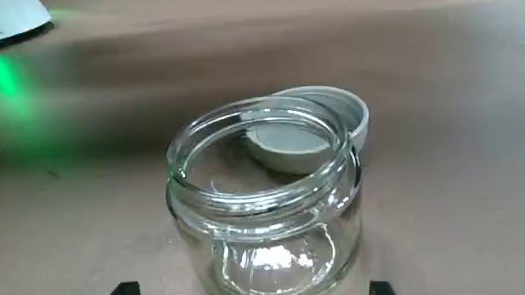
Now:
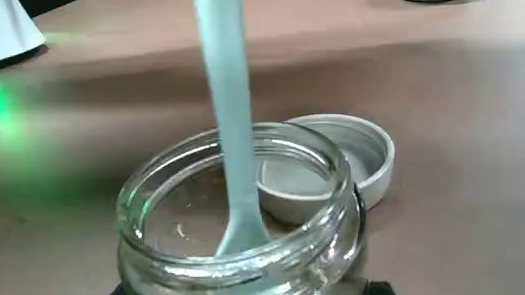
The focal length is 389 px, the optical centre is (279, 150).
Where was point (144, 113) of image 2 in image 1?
[151, 86]
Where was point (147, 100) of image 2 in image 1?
[153, 74]
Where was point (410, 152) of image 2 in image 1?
[384, 118]
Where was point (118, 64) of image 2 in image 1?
[123, 41]
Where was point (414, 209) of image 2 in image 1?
[383, 163]
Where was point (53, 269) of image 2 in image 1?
[84, 212]
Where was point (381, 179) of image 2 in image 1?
[356, 138]
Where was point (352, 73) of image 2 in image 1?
[340, 50]
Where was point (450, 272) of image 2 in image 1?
[406, 209]
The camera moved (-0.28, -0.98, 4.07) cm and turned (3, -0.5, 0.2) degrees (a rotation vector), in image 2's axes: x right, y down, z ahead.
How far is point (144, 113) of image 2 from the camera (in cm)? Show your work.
Match in image 1: (151, 86)
Lens distortion: small
Corrected for the turn = (151, 86) rotated by (-3, 0.5, -0.2) degrees = (155, 107)
Parallax in x = 155 - 144 = 11 px
Pixels from centre = 155 - 279 = -124 px
Depth = (focal length × move right - pixels from centre × move ahead) / parallax = (389 × (-0.28) - (-124) × 4.07) / 11 = (-108.92 - (-504.68)) / 11 = 395.76 / 11 = 36.0 cm
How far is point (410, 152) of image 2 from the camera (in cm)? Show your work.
Match in image 1: (384, 118)
Lens distortion: small
Corrected for the turn = (384, 118) rotated by (-3, 0.5, -0.2) degrees = (387, 138)
Parallax in x = 387 - 410 = -23 px
Pixels from centre = 387 - 279 = 108 px
Depth = (focal length × move right - pixels from centre × move ahead) / parallax = (389 × (-0.28) - 108 × 4.07) / (-23) = (-108.92 - 439.56) / (-23) = -548.48 / (-23) = 23.8 cm
